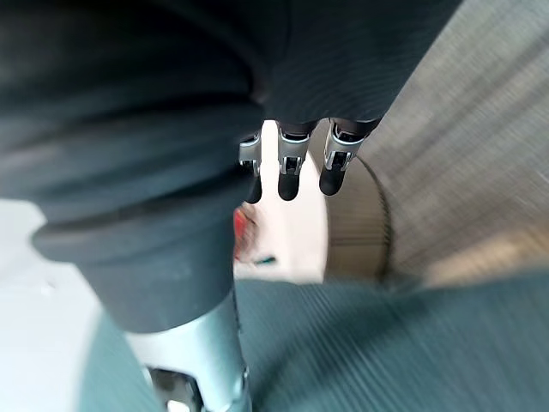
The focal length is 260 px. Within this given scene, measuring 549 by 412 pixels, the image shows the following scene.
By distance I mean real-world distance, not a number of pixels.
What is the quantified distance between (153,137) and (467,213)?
607 mm

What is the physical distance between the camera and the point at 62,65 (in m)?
0.037

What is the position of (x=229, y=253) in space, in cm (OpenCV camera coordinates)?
(-1.0, 1.0, 6.9)

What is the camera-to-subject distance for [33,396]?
587mm

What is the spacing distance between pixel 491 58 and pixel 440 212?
293mm

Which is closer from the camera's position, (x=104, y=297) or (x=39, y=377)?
(x=104, y=297)

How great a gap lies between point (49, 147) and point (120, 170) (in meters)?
0.010

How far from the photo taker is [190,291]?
0.206ft

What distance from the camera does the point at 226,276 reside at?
0.232ft

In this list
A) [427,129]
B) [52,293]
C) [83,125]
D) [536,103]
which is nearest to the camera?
[83,125]

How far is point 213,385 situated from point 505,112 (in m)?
0.622

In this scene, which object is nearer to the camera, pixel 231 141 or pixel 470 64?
pixel 231 141

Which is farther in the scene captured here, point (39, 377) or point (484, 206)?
point (39, 377)

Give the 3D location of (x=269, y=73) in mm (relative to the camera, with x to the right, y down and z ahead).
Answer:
(1, -36, 64)

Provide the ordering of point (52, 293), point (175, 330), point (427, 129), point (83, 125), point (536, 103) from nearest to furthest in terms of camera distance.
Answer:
1. point (83, 125)
2. point (175, 330)
3. point (536, 103)
4. point (427, 129)
5. point (52, 293)

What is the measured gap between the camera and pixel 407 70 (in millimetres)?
77

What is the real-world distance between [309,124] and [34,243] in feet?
0.389

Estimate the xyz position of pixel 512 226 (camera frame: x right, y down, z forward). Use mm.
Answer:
(427, 17, 447)

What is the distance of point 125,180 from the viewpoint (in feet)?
0.156

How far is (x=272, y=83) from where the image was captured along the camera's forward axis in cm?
6.8

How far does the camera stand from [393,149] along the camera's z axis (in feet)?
1.994

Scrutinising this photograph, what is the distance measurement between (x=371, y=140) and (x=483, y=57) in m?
0.248

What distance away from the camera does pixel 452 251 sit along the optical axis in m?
0.518
